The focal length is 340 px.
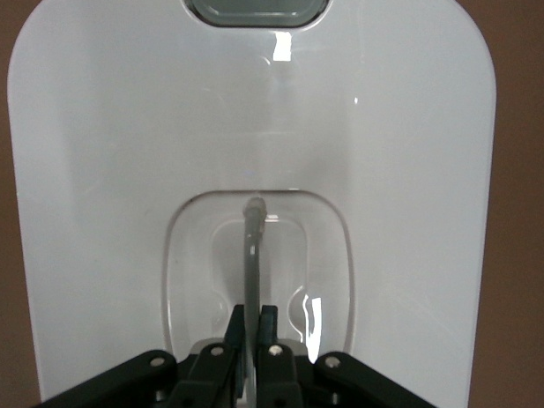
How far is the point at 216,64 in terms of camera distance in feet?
0.510

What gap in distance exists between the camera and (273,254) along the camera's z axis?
169mm

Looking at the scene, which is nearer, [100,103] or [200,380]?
[200,380]

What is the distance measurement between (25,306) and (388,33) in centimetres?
23.3

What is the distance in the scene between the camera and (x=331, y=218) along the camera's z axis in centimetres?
16.8

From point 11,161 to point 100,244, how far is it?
61mm

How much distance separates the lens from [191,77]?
0.157m

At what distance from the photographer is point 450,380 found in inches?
7.60

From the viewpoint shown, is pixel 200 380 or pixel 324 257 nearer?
pixel 200 380

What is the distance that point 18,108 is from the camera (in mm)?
169

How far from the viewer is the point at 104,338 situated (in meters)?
0.178

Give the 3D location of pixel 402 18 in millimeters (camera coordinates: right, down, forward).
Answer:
(58, -82, 151)

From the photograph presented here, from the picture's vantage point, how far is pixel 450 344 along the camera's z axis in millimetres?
184

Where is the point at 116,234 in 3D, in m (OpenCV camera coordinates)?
(-0.078, 0.016, 0.172)

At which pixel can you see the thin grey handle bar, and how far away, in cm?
[252,257], 16.1 cm

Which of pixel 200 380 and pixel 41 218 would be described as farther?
pixel 41 218

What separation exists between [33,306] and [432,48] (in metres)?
0.234

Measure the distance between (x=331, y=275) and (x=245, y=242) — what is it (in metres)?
0.047
